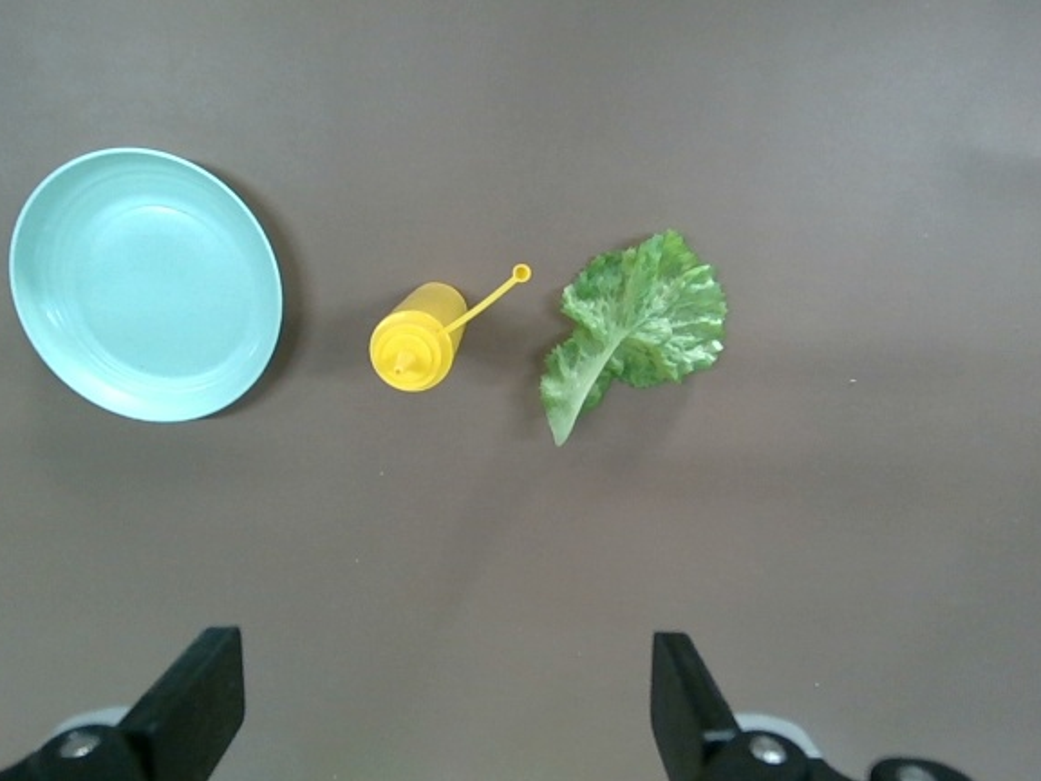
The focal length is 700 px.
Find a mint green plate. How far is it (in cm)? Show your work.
Position in the image: (143, 272)
Endpoints: (43, 182), (249, 388)
Size in the image = √((249 − 43)² + (388 − 182)²) = 291 px
True size ≈ 19.9 cm
Depth = focal length × true size ÷ size in the image = 700 × 19.9 ÷ 291 = 47.9 cm
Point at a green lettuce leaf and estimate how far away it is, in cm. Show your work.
Position in the image: (646, 308)
Endpoints: (547, 367), (715, 279)
Size in the image = √((715 − 547)² + (367 − 279)²) = 190 px
True size ≈ 14.0 cm
Depth = focal length × true size ÷ size in the image = 700 × 14.0 ÷ 190 = 51.6 cm
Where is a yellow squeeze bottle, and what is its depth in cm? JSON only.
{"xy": [416, 337], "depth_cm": 38.7}
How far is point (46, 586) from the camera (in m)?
0.60
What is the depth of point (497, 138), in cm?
50.0
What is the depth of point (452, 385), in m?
0.55
